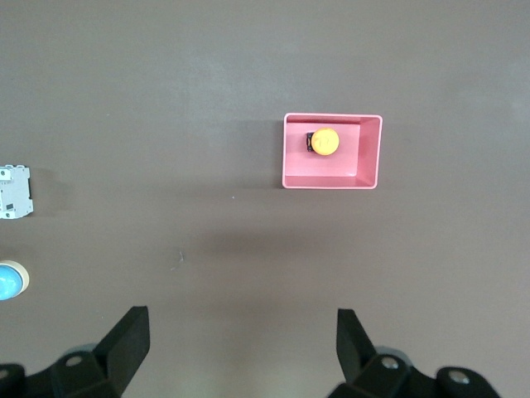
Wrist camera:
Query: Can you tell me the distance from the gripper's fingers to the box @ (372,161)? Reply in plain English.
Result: 39.2 centimeters, roughly.
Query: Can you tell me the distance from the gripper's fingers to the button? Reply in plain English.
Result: 33.6 centimeters, roughly.
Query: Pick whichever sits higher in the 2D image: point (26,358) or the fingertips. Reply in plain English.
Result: In the 2D image, the fingertips appear higher than point (26,358).
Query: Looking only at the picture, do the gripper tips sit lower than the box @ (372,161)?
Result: Yes.
